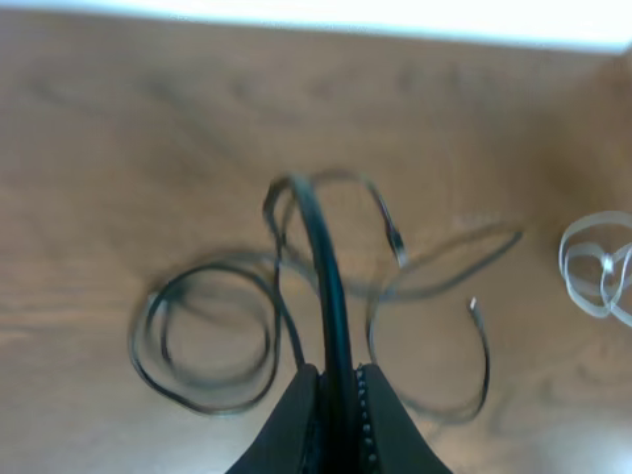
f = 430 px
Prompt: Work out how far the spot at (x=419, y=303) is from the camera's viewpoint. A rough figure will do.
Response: 51 cm

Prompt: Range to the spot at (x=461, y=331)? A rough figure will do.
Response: 51 cm

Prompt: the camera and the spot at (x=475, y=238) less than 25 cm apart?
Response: no

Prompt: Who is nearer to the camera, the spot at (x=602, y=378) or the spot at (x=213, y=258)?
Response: the spot at (x=213, y=258)

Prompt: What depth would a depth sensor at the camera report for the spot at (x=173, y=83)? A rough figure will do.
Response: 48 cm

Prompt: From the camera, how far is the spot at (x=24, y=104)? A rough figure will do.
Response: 43 cm

